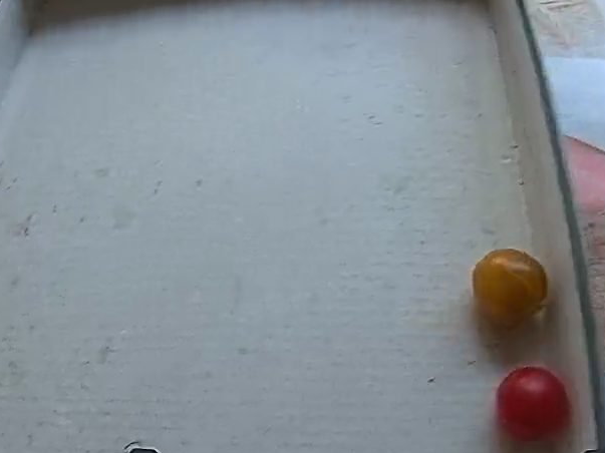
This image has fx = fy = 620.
I need the shallow white tray at <254, 230> at the orange-yellow tomato at <510, 287>. Do I move it left or right in the picture? -> right
Measured from the shallow white tray at <254, 230>, is the red tomato at <532, 402> up or down in the camera frame? -> down
Is the orange-yellow tomato at <510, 287> more than 5 cm wide? (Y/N) -> N
in the image, relative to the red tomato at <532, 402>, is the shallow white tray at <254, 230> left or right? -> left
From what you can see on screen, is the orange-yellow tomato at <510, 287> up or down from the red tomato at <532, 402>? -> up
